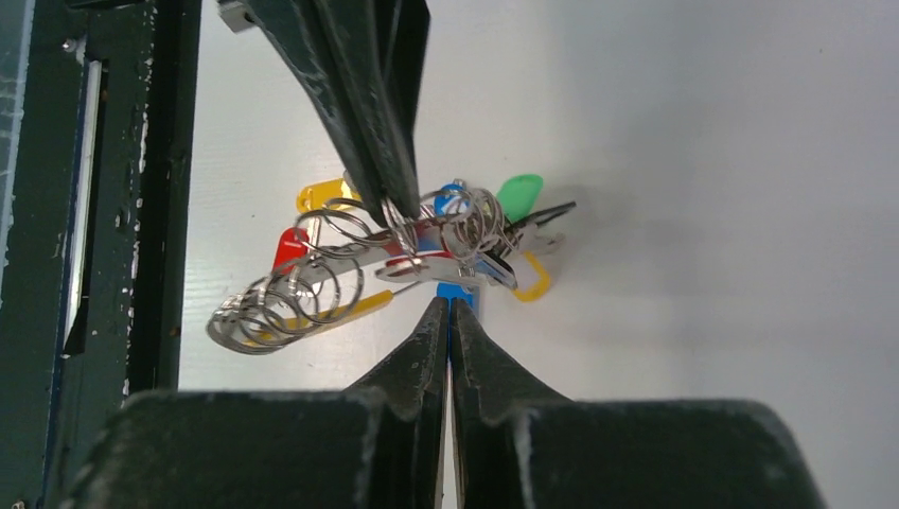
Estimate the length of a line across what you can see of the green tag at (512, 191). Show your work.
True size ~ 2.2 cm
Endpoints: (502, 185), (533, 203)
Size in the image = sqrt((533 - 502)**2 + (203 - 185)**2) = 36 px
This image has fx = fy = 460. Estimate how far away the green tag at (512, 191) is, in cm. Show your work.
Distance from the camera = focal length * true size / size in the image = 460 * 2.2 / 36 = 28.1 cm
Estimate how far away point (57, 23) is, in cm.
37.4
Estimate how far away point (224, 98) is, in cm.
33.6
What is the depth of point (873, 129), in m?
0.247
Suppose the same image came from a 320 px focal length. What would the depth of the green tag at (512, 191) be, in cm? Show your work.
Distance from the camera = focal length * true size / size in the image = 320 * 2.2 / 36 = 19.6 cm
